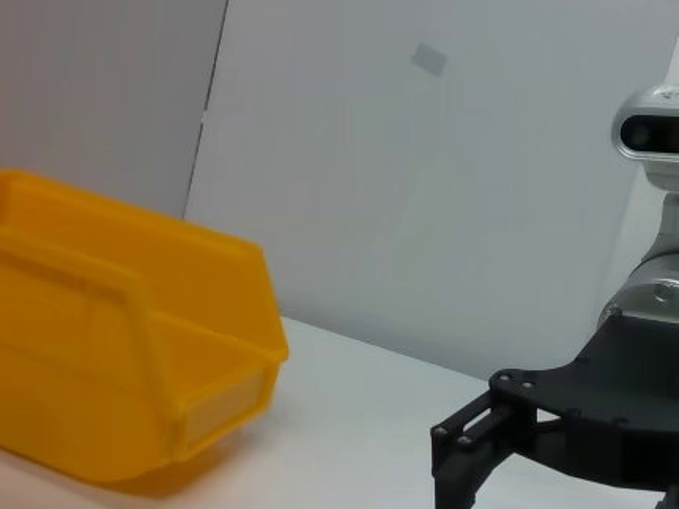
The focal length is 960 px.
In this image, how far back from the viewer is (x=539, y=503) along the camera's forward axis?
23.82 inches

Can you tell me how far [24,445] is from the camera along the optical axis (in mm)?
507

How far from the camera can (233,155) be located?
90.4 cm

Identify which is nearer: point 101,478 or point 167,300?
point 101,478

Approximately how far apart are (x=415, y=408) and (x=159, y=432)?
28.9cm

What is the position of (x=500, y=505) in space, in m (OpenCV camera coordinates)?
(0.099, 0.155, 0.589)

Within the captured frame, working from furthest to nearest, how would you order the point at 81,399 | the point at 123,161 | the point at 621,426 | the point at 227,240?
1. the point at 123,161
2. the point at 227,240
3. the point at 81,399
4. the point at 621,426

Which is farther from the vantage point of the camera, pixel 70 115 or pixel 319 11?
pixel 319 11

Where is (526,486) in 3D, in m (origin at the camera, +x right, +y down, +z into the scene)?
(0.124, 0.153, 0.630)

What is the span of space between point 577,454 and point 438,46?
1.702 ft

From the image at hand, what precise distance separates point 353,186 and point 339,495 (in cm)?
38.1

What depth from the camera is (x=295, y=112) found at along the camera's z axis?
0.882 m

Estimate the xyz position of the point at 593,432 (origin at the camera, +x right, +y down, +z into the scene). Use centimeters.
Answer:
(10.2, 7.2, 38.2)

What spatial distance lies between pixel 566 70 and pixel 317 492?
0.442 metres

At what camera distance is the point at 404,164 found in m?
0.859

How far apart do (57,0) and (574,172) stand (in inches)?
17.11

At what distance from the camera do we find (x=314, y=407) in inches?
26.76

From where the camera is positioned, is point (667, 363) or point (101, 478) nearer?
point (667, 363)

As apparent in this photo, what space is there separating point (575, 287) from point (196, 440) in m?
0.443

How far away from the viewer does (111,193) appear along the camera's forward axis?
78.7 centimetres

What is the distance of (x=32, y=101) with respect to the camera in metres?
0.655

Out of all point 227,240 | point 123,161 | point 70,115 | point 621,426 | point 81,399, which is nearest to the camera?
point 621,426

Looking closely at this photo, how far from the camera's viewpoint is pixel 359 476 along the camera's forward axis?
584 mm
